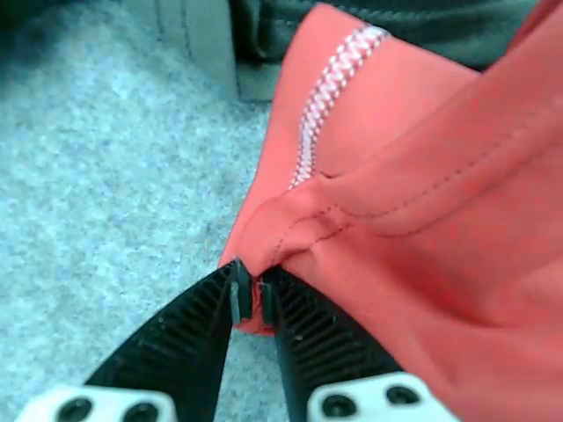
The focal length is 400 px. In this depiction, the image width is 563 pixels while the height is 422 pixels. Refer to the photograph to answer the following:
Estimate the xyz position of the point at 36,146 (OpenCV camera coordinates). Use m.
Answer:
(-0.065, -0.016, 0.111)

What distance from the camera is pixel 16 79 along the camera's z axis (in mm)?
108

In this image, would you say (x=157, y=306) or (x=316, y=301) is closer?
(x=316, y=301)

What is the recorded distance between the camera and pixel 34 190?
0.114 m

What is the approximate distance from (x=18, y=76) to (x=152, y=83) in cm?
3.6

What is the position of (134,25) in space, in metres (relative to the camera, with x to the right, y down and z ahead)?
(-0.036, -0.048, 0.107)

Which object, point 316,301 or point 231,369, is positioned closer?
point 316,301

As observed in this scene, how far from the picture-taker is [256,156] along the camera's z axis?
0.115 m

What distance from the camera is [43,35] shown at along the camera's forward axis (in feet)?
0.348

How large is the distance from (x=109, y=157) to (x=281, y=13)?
6.1cm

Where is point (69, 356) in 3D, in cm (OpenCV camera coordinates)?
(-6.2, 4.6, 12.3)

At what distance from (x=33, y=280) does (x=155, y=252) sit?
36 millimetres

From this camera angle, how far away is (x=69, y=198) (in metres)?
0.114

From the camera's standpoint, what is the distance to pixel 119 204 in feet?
0.378

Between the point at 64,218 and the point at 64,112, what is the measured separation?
1.18 inches

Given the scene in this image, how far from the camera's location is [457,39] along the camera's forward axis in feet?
0.346

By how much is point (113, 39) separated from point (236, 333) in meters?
0.091

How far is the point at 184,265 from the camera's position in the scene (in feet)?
0.392

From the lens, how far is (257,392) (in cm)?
12.8
